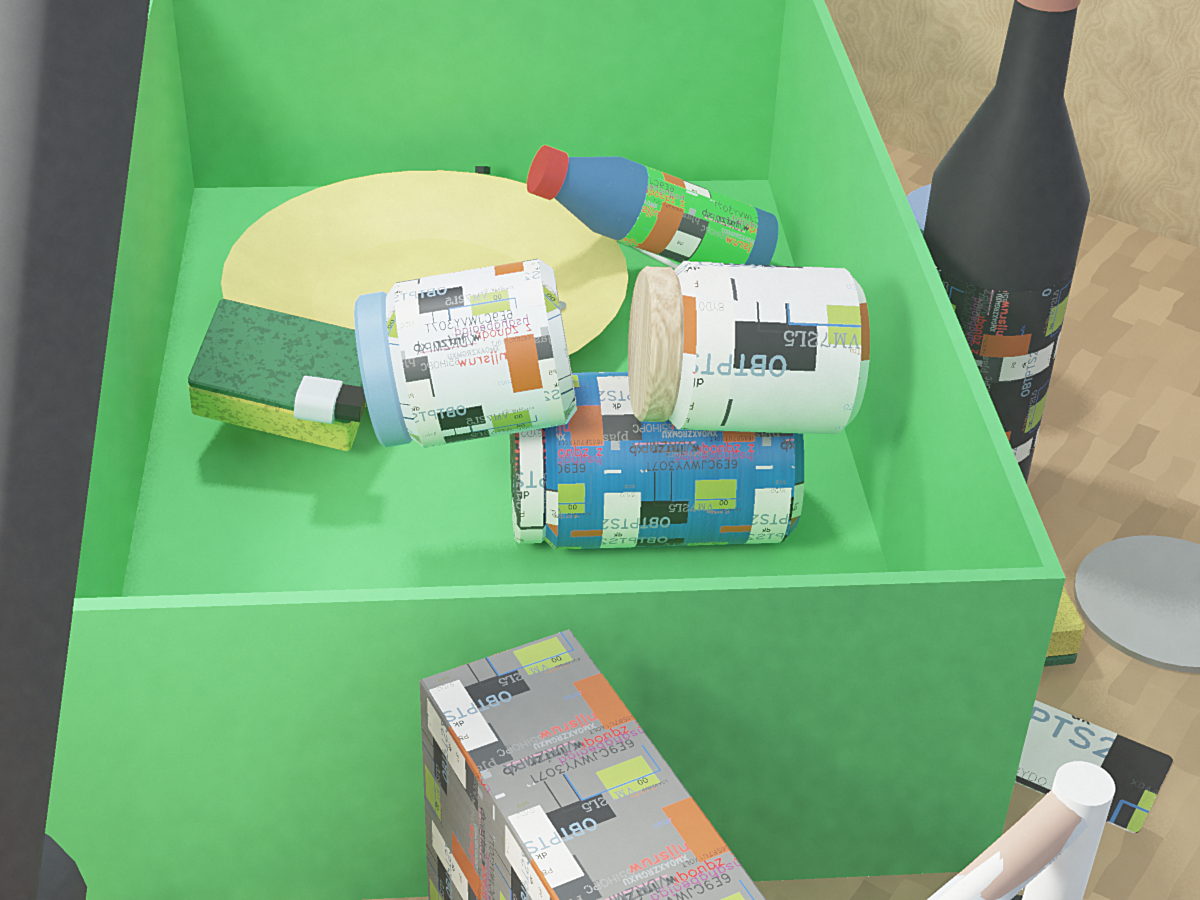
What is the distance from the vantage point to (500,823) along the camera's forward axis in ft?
1.999

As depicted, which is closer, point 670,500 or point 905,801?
point 905,801

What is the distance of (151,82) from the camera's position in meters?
1.056

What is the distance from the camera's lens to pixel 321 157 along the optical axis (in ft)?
4.018

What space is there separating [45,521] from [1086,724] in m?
0.557

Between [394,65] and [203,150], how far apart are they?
0.141 metres

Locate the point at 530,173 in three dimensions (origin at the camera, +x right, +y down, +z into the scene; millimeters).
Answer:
(-42, -165, 1103)

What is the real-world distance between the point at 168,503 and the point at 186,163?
31.1 cm

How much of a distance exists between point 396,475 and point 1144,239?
54.3cm

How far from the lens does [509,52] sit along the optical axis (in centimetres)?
118.9

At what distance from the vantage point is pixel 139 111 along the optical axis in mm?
1011

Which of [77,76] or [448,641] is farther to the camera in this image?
[448,641]

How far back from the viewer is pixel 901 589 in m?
0.693

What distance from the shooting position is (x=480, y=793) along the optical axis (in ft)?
2.037

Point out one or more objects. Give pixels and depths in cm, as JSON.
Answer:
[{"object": "jar", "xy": [465, 355], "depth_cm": 83.7}]

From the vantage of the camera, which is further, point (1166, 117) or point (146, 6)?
point (1166, 117)

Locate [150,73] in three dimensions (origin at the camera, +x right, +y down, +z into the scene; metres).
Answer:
(-0.256, -0.215, 1.054)

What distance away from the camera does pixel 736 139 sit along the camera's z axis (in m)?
1.242
